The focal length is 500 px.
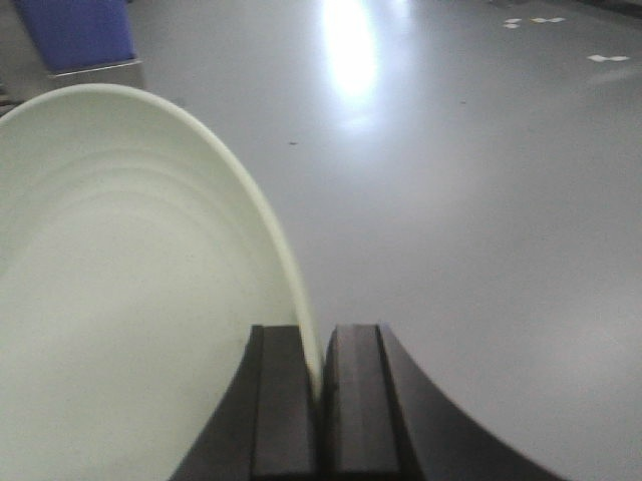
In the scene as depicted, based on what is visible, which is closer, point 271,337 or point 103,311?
point 271,337

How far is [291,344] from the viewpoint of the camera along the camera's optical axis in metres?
0.103

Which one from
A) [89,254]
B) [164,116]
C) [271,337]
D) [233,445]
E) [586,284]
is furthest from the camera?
[586,284]

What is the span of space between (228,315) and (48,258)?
77 millimetres

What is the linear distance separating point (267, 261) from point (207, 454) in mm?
63

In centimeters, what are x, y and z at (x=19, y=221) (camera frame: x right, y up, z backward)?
(-10.7, 0.1, -17.9)

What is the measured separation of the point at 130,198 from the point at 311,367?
0.316 ft

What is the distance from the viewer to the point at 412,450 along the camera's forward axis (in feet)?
0.232

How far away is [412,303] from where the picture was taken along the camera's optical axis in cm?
124.0

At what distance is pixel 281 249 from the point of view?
12.2 cm

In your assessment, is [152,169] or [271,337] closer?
[271,337]

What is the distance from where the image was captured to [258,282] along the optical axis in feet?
0.444

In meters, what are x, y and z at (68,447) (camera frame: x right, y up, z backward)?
(-0.079, -0.070, -0.158)

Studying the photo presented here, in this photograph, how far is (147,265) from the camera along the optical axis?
0.524 ft

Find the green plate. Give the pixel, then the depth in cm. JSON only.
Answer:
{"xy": [129, 290], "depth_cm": 16.2}

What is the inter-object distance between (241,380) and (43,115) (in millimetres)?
127

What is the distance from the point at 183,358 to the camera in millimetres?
150

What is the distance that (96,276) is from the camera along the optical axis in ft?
0.550
